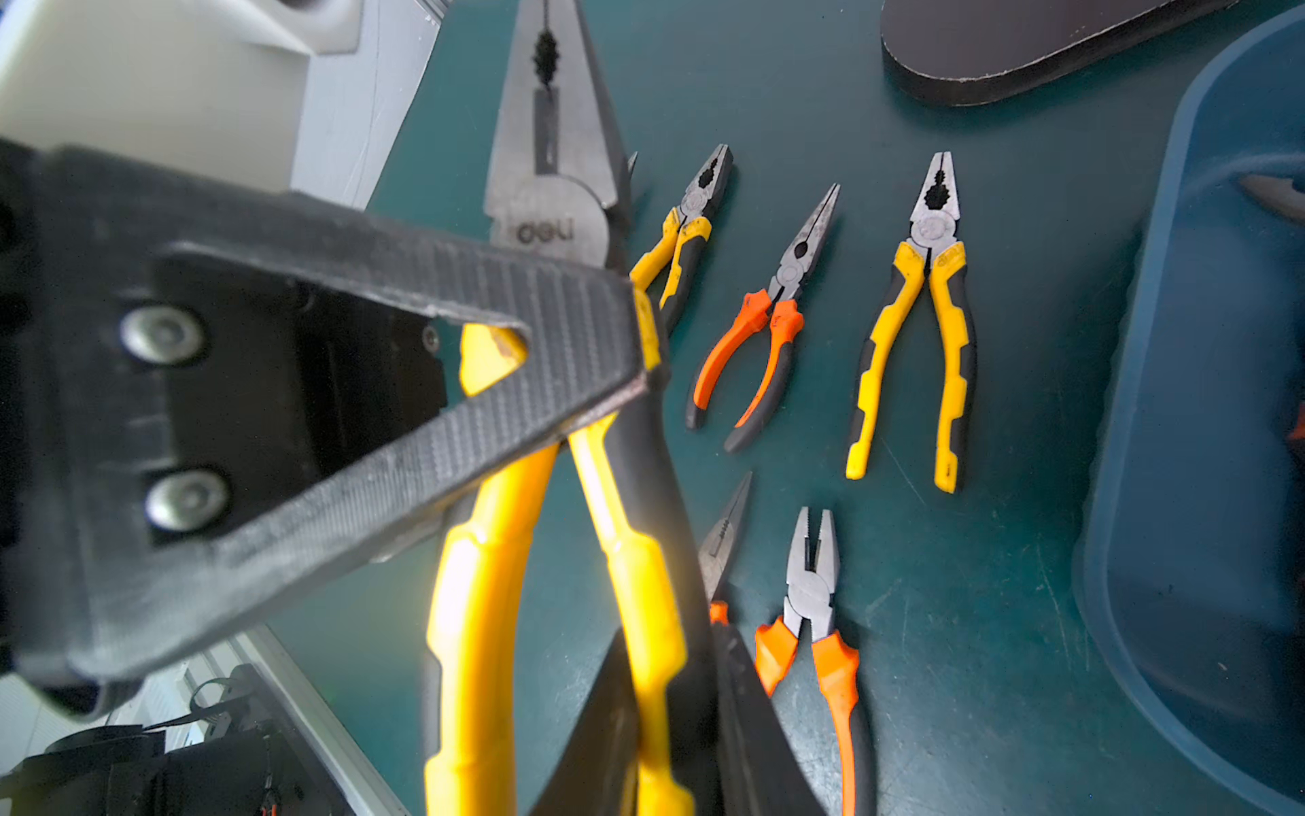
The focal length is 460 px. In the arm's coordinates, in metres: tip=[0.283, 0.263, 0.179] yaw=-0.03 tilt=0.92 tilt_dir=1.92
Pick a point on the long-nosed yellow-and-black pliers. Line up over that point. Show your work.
Long-nosed yellow-and-black pliers: pixel (931, 253)
Where the gripper would land: (812, 623)
Error right in the picture ≈ 0.080 m
Error up in the picture ≈ 0.169 m
Picture right, in the arm's axes = (cos(yaw), sin(yaw)) = (cos(-0.03), sin(-0.03)) = (1.000, -0.030)
Picture up, in the arm's axes = (-sin(yaw), cos(yaw)) = (0.030, 1.000)
Move = error right * picture right + error up * picture up = 0.080 * (1.000, -0.030) + 0.169 * (0.030, 1.000) = (0.085, 0.167) m
New position = tip + move = (0.283, 0.263) + (0.085, 0.167) = (0.368, 0.430) m
Length of the move = sqrt(0.085^2 + 0.167^2) = 0.187 m
Lined up to begin with (within 0.02 m)? 0.187 >= 0.02, so no
